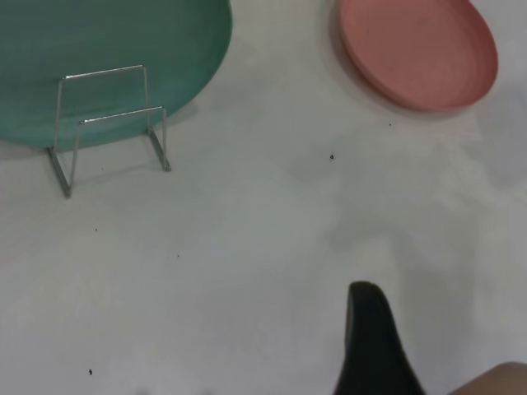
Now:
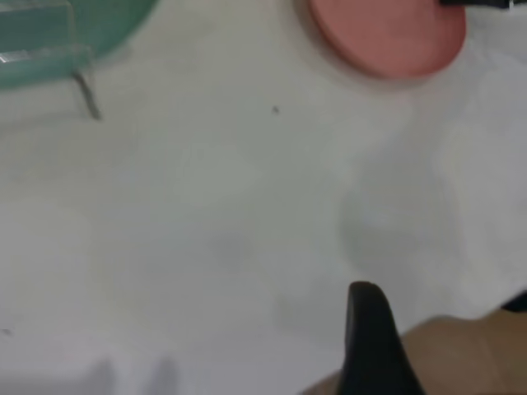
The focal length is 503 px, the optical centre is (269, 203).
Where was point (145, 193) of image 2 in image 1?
[210, 240]
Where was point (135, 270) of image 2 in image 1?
[200, 313]
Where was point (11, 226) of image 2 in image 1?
[91, 271]
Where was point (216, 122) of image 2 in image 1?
[275, 171]
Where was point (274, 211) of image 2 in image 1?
[332, 256]
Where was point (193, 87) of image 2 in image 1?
[254, 139]
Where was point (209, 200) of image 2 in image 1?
[269, 246]
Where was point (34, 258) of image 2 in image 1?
[110, 301]
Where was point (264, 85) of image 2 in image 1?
[321, 135]
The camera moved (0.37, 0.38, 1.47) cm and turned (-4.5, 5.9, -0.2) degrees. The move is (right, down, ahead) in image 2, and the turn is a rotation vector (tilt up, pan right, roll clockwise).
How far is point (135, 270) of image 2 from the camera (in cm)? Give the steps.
In image 1: (200, 313)
Lens distortion: small
Corrected for the turn = (200, 313) rotated by (4.5, -5.9, 0.2) degrees = (147, 274)
Parallax in x = 147 - 135 = 12 px
Pixels from centre = 147 - 269 = -122 px
Depth = (focal length * move right - pixels from centre * move ahead) / parallax = (503 * 0.37 - (-122) * 1.47) / 12 = (186.11 - (-179.34)) / 12 = 365.45 / 12 = 30.5 cm
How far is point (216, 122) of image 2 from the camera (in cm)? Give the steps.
In image 1: (275, 171)
Lens distortion: small
Corrected for the turn = (275, 171) rotated by (4.5, -5.9, 0.2) degrees = (223, 131)
Parallax in y = 131 - 122 = 9 px, too small to triangulate
Depth by eye ≈ 35.0 cm
